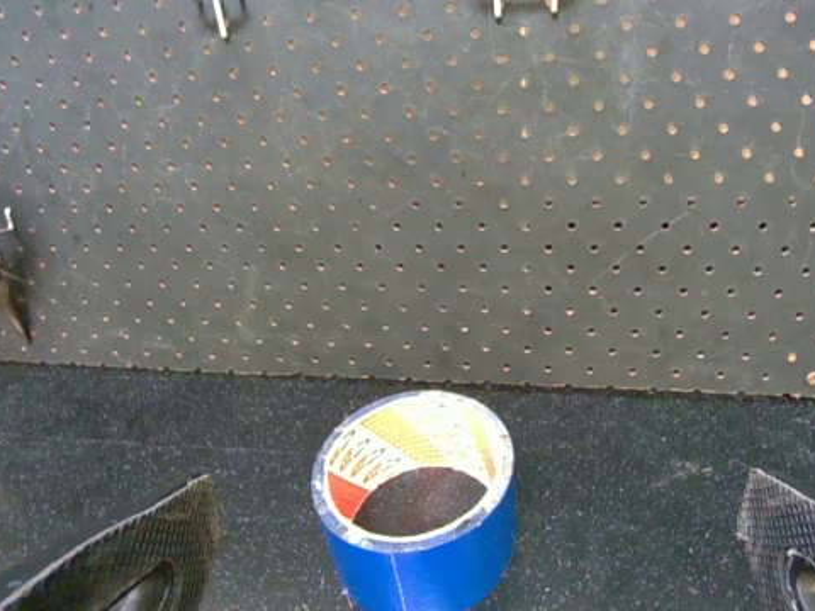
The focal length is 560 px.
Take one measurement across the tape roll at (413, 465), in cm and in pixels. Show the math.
Physical span: about 8.2 cm
Edge pixels: (313, 499), (513, 499)
Span in the image = 513 - 313 = 200 px
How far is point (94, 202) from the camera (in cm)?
35.8
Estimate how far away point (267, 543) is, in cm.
26.7
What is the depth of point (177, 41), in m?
0.313
